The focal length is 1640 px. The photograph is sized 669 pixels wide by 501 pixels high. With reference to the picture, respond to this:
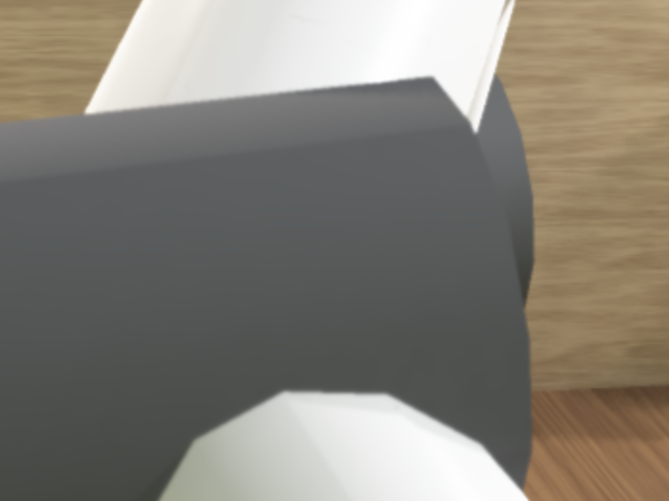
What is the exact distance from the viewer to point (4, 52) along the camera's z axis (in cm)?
67.7

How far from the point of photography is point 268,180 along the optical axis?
0.30 metres

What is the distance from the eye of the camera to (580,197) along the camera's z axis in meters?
0.73

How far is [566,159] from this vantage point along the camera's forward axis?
72.0cm
